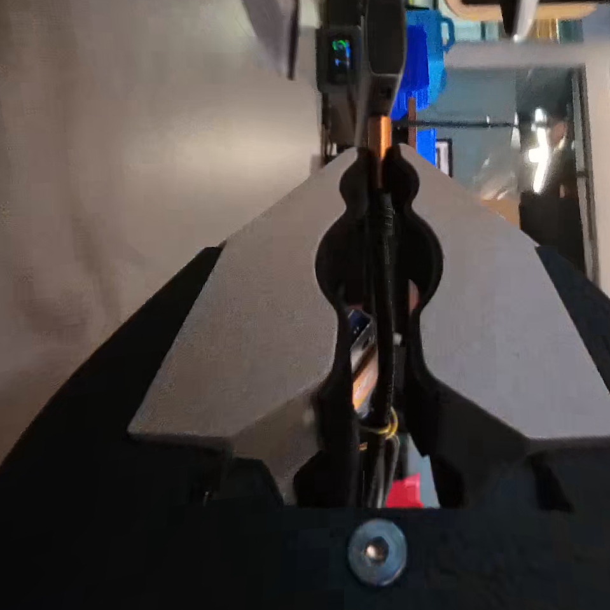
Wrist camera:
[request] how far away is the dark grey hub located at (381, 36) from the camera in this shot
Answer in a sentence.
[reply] Relative to the camera, the dark grey hub located at (381, 36) sits at a depth of 10.3cm.
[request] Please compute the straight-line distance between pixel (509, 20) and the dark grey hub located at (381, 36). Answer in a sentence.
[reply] The dark grey hub located at (381, 36) lies at a distance from pixel (509, 20) of about 6.1cm.
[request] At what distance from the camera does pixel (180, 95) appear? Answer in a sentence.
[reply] Seen from the camera, pixel (180, 95) lies at a depth of 20.2cm.
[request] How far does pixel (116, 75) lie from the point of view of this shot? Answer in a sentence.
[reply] The camera sees pixel (116, 75) at a depth of 15.7cm.
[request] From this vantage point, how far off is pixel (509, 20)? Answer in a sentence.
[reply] The depth of pixel (509, 20) is 13.4cm.
